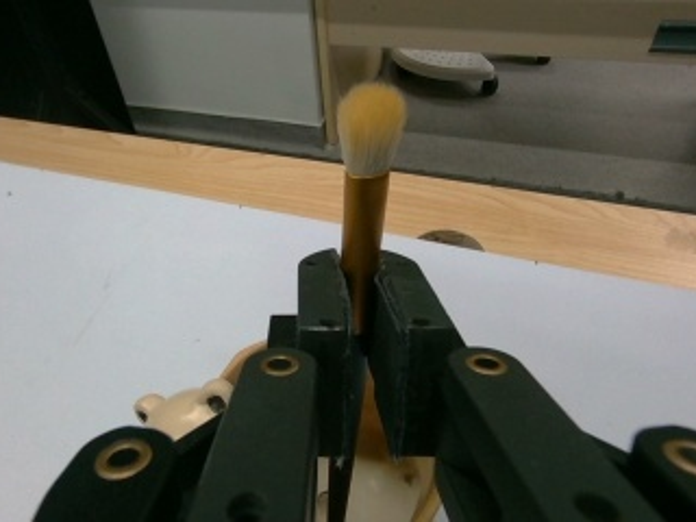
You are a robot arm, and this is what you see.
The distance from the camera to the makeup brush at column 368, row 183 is 0.088 m.
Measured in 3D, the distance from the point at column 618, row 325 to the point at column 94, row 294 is 0.300 m.
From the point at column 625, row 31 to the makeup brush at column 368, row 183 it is 1.284 m.
